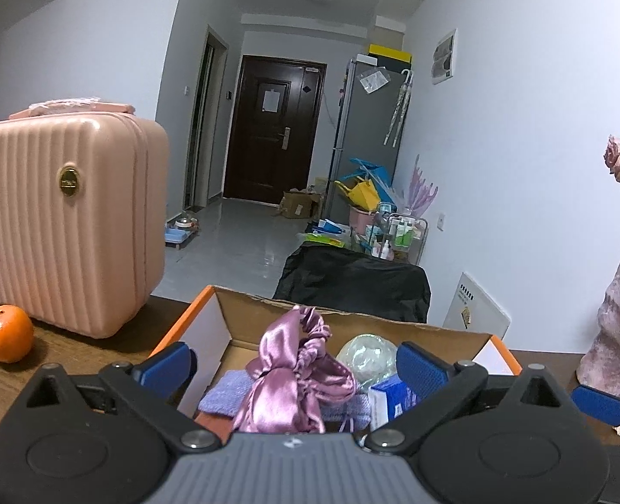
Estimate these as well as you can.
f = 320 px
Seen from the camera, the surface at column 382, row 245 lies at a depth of 186.3 centimetres.
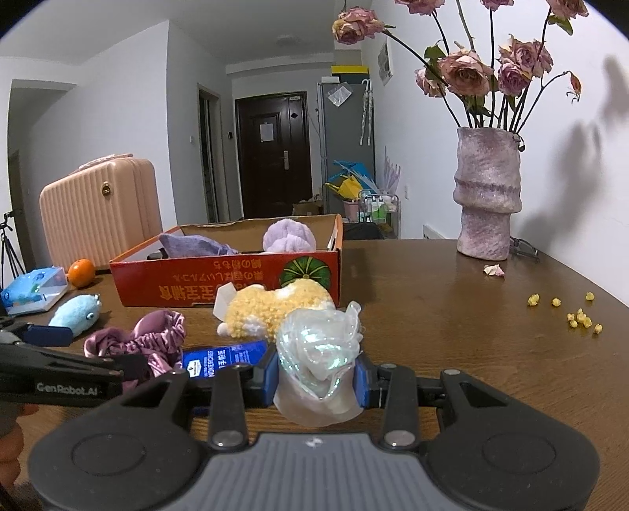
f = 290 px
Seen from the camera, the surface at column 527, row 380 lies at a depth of 19.8 centimetres.
